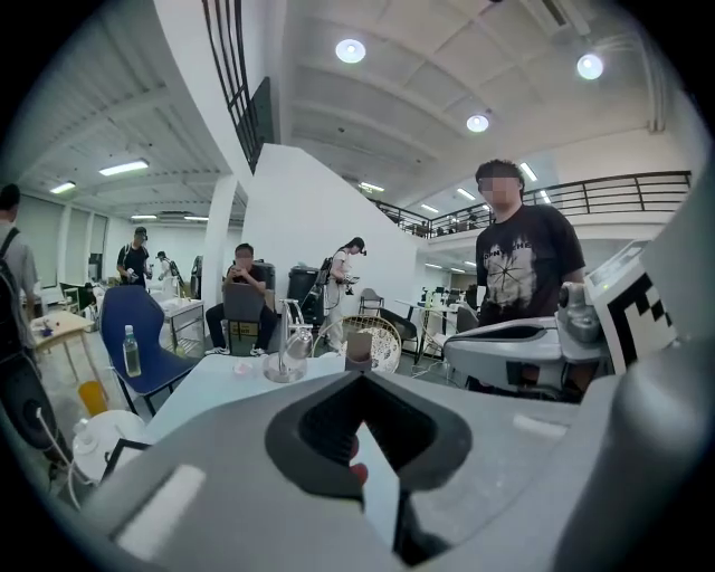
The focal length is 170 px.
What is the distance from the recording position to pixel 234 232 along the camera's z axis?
417.9 cm

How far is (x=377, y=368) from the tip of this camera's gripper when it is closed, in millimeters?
887

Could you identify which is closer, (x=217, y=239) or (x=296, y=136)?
(x=217, y=239)

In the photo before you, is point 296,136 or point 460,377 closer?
point 460,377

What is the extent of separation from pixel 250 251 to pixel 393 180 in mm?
6922

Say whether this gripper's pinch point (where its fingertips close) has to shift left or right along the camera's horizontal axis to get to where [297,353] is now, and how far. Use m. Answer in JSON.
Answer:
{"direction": "left", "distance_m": 0.136}

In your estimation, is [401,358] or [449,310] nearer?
[449,310]

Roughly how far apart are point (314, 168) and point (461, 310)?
143.38 inches

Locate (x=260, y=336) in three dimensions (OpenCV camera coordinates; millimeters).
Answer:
(-992, 495, 1535)

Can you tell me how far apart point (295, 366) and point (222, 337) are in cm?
169.5

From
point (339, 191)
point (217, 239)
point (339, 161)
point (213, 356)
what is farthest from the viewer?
point (339, 161)

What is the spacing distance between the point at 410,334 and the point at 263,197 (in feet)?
11.127

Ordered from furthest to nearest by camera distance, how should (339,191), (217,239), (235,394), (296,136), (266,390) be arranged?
(296,136) > (339,191) > (217,239) > (266,390) > (235,394)

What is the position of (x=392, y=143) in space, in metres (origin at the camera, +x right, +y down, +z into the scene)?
(1.124, -4.847, 4.593)

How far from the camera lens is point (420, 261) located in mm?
6280

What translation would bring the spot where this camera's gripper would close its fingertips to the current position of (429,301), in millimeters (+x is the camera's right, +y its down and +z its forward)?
(770, 92, 1675)

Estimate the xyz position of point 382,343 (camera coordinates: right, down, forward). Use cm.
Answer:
(14.4, 34.0, 99.8)

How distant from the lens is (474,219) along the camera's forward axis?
15.522 feet

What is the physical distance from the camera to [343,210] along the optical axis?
10.793ft

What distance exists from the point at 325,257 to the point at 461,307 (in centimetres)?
248.9

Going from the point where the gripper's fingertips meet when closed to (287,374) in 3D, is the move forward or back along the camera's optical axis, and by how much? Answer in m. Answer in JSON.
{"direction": "forward", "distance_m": 0.346}

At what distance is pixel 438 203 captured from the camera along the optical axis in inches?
245.73

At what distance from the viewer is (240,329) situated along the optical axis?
195.1cm

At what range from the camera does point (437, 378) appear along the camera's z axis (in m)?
1.631

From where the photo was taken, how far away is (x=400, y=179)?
625.3 centimetres

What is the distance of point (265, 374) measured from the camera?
45.4 centimetres

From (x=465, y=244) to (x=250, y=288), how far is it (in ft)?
16.626
